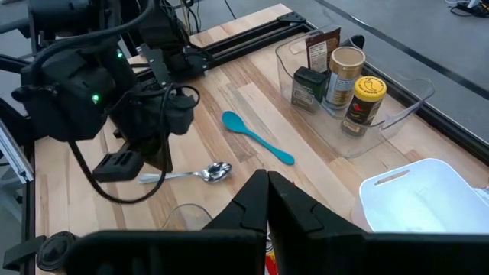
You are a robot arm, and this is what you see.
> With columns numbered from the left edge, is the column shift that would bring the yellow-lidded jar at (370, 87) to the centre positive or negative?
negative
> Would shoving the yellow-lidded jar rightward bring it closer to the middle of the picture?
no
